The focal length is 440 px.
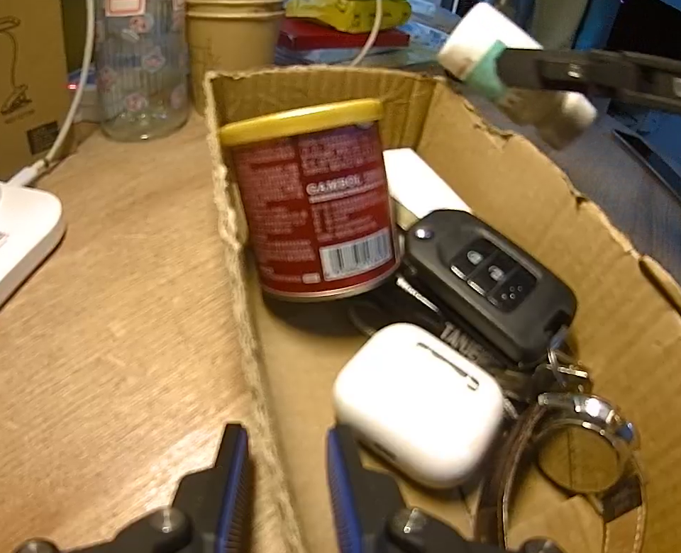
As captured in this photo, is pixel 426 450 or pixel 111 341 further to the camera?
pixel 111 341

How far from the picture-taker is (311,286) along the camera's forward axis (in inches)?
5.71

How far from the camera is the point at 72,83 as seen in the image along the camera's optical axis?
27.0 cm

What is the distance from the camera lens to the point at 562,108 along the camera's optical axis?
178mm

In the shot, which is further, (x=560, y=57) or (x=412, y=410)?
(x=560, y=57)

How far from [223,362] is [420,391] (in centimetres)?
6.9

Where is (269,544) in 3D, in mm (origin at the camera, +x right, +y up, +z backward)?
(-18, -75, -104)

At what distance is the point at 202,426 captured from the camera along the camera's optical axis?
0.418ft

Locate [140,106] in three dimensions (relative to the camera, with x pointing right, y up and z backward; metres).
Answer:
(-0.120, 0.110, -0.237)

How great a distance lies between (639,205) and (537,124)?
24.5 cm

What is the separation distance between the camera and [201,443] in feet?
0.404

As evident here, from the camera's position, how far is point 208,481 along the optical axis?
0.087 meters

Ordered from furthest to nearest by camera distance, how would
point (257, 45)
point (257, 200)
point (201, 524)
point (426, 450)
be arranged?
1. point (257, 45)
2. point (257, 200)
3. point (426, 450)
4. point (201, 524)

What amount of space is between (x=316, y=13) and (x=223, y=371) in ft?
1.362

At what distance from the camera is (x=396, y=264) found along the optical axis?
0.159m

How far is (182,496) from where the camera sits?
8.2 centimetres

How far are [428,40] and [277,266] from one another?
1.728ft

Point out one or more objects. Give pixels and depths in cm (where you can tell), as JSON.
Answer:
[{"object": "table", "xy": [3, 440], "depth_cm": 10.4}, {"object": "white earbud case", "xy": [418, 404], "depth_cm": 12.1}, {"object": "black car key", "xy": [489, 276], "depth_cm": 14.2}, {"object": "red can", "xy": [322, 198], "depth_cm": 13.3}, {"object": "cardboard box", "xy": [662, 326]}, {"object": "wristwatch", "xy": [581, 447], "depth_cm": 11.5}]
